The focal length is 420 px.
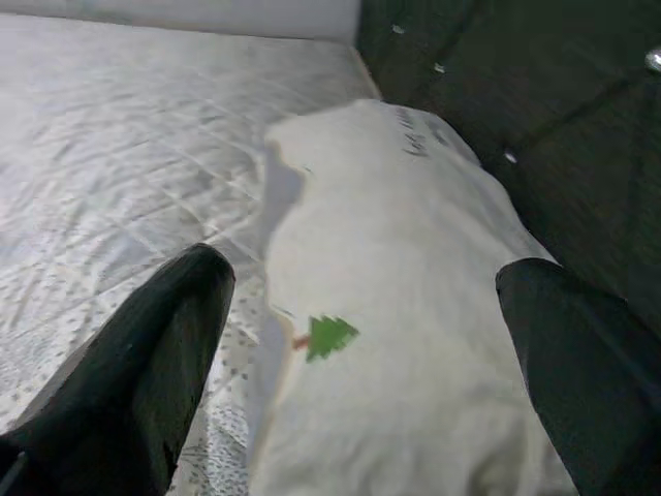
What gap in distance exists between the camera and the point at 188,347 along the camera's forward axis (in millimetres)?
77

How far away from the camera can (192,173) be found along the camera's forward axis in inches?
28.34

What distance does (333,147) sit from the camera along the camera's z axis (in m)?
0.507

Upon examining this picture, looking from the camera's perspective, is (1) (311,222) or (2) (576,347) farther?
(1) (311,222)

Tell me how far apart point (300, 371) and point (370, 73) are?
0.962m

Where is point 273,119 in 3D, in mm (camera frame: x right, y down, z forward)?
(-123, -264, 892)

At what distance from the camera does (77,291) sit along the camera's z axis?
1.664 ft

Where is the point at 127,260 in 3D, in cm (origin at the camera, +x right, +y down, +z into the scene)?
(-26.8, 2.2, 55.4)

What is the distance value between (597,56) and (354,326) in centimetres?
33.7

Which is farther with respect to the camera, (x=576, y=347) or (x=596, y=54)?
(x=596, y=54)

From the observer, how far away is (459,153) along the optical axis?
0.521 m

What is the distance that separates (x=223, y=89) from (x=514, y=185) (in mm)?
715

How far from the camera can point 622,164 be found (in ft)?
1.204

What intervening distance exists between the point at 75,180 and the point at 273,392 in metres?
0.531

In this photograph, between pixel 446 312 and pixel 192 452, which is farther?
pixel 192 452

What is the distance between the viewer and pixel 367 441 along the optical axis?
0.306 metres

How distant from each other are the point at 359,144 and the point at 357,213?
12.6cm

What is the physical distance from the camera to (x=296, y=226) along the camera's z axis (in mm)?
440

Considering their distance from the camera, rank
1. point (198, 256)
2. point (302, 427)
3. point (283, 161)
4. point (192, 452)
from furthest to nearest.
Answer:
point (283, 161)
point (192, 452)
point (302, 427)
point (198, 256)

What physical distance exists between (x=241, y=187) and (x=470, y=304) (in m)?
0.473

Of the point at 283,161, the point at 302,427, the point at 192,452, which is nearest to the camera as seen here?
the point at 302,427

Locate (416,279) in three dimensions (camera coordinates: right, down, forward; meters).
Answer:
(0.072, 0.030, 0.356)

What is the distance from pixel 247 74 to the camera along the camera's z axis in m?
1.048
